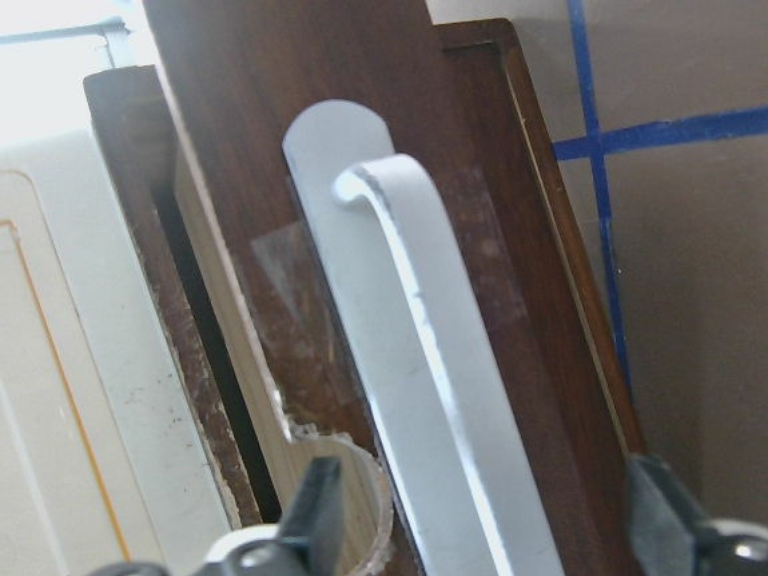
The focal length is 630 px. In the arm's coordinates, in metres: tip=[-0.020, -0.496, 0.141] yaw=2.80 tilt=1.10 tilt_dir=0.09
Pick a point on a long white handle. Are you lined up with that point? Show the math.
Long white handle: at (441, 441)
Spot straight below the gripper: (483, 470)
Gap right in the picture ≈ -0.008 m
Gap up in the picture ≈ 0.006 m
Picture right, in the arm's axes = (cos(yaw), sin(yaw)) = (cos(2.80), sin(2.80)) = (-0.942, 0.335)
Picture up, in the arm's axes = (-sin(yaw), cos(yaw)) = (-0.335, -0.942)
Move = gap right × picture right + gap up × picture up = -0.008 × (-0.942, 0.335) + 0.006 × (-0.335, -0.942) = (0.006, -0.008) m
New position = tip + move = (-0.020, -0.496) + (0.006, -0.008) = (-0.014, -0.504) m
Length of the move = √(0.006² + (-0.008)²) = 0.010 m
Lined up (within 0.02 m)? 0.010 < 0.02, so yes
